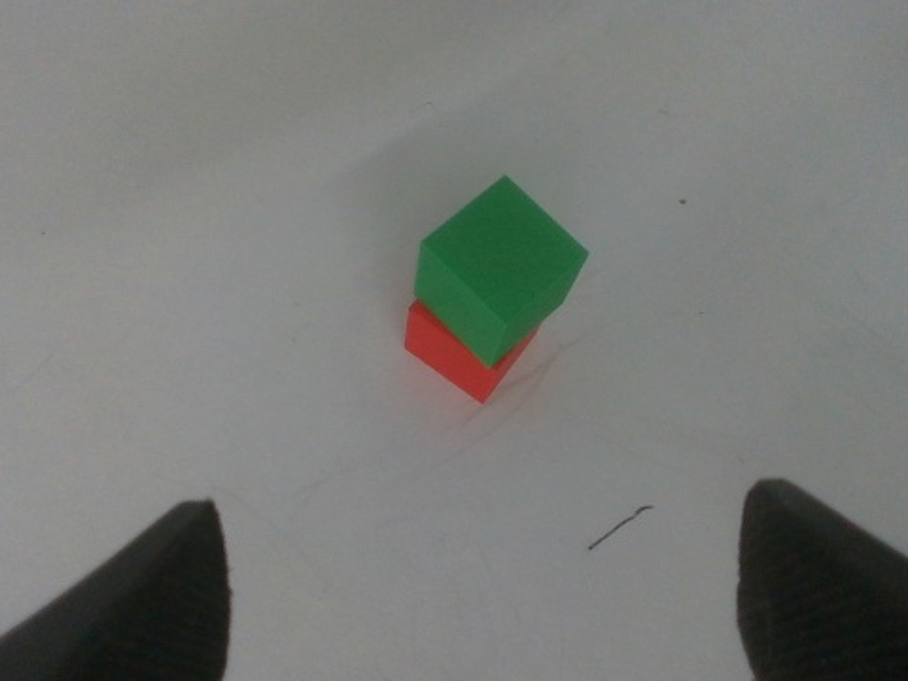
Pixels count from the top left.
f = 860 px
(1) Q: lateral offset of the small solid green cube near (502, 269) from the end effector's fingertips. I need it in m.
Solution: right by 0.012 meters
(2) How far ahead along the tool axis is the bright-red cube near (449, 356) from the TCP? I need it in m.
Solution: approx. 0.277 meters
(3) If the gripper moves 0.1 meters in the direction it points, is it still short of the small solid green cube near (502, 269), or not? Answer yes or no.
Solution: yes
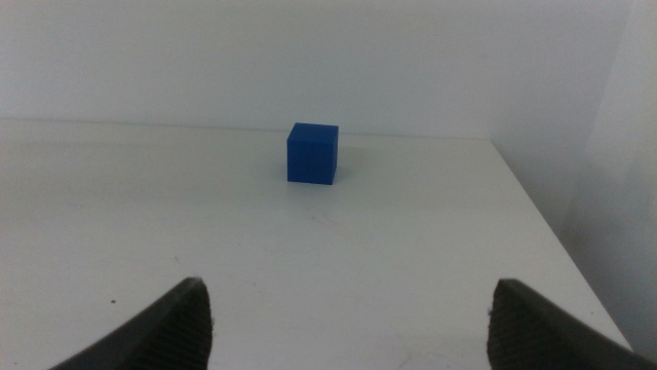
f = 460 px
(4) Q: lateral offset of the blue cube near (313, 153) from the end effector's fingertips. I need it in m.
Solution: left by 0.024 meters
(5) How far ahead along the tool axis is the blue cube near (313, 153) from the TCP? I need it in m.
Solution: approx. 0.370 meters
